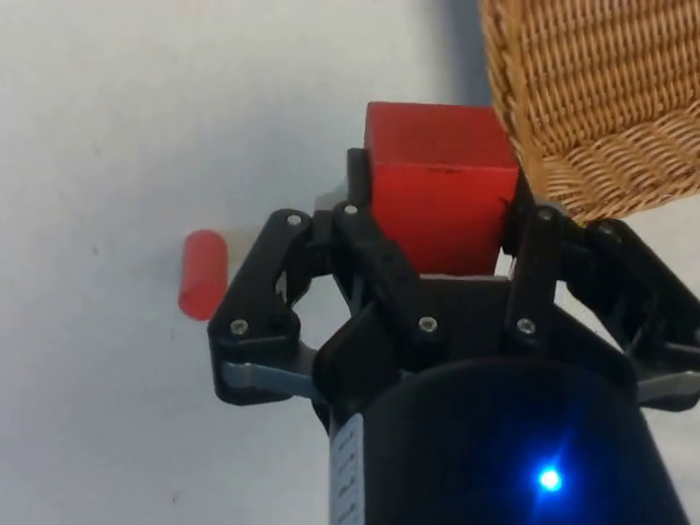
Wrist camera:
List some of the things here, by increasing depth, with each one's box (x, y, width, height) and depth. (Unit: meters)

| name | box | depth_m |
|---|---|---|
| red cylinder | [178, 230, 50, 90] | 0.395 |
| wicker basket | [480, 0, 220, 222] | 0.425 |

